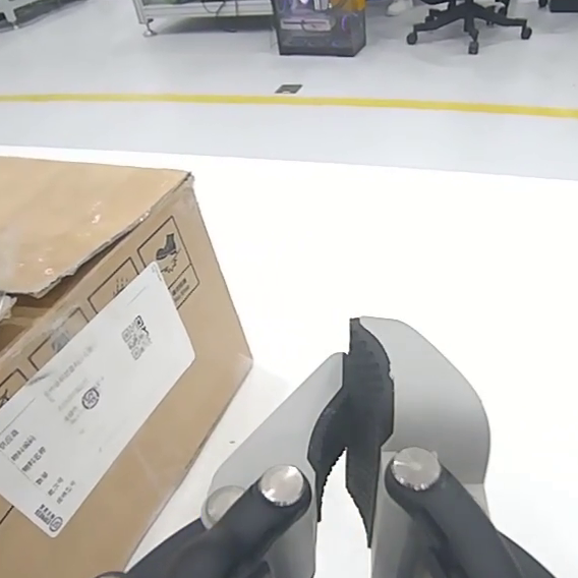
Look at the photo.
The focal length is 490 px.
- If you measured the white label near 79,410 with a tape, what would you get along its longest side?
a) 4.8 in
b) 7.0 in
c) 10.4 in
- a)
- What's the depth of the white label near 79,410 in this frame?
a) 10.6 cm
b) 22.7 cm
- b)
